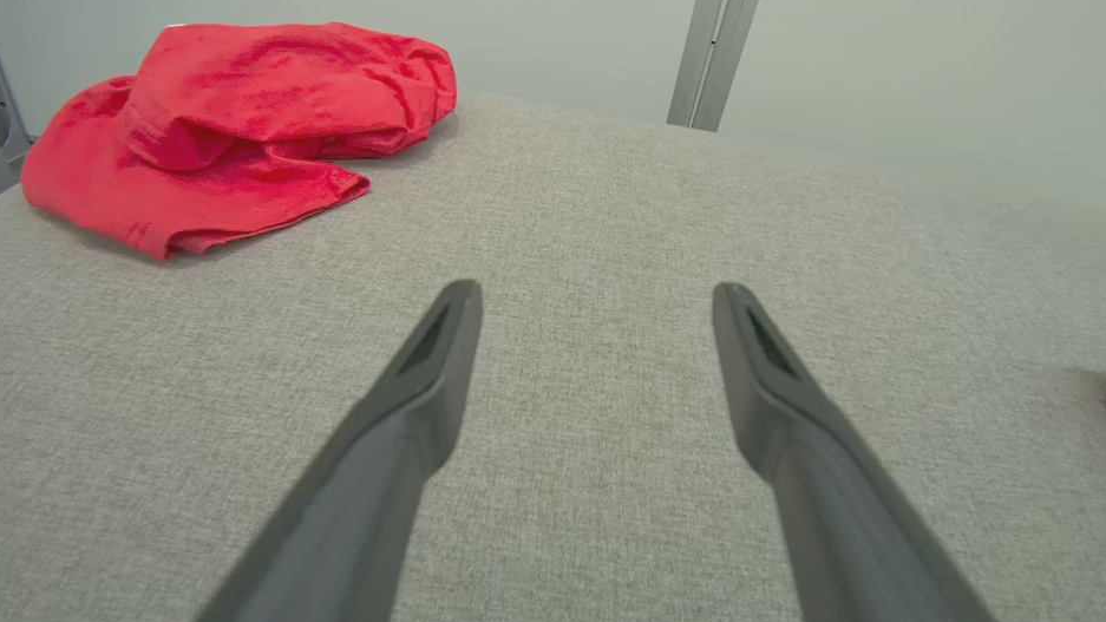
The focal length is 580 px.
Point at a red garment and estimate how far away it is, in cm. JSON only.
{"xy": [178, 154], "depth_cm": 28.6}
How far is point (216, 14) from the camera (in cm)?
76.2
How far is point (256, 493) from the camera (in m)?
0.184
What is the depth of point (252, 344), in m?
0.227
